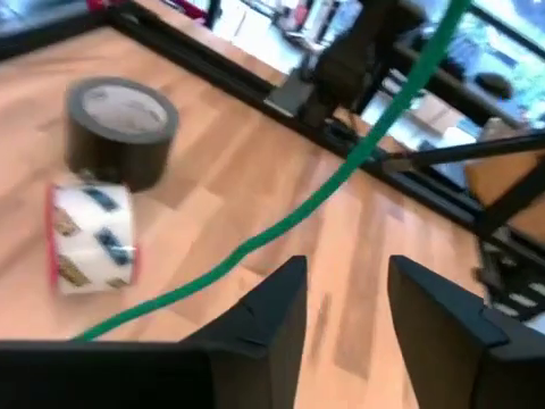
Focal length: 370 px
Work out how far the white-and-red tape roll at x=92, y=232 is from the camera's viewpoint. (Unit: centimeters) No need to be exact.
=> 27
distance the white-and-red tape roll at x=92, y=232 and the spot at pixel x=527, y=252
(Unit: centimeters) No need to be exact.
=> 71
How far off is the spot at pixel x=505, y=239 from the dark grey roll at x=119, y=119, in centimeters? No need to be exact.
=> 66
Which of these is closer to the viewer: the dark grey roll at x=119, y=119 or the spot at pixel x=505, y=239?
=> dark grey roll at x=119, y=119
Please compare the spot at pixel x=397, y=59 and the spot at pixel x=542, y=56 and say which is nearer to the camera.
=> spot at pixel x=397, y=59
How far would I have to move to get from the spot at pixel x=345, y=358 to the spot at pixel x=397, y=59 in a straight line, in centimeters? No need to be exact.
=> 76
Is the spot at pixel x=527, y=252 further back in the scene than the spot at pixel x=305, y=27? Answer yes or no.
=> no
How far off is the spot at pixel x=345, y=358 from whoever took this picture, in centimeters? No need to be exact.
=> 38
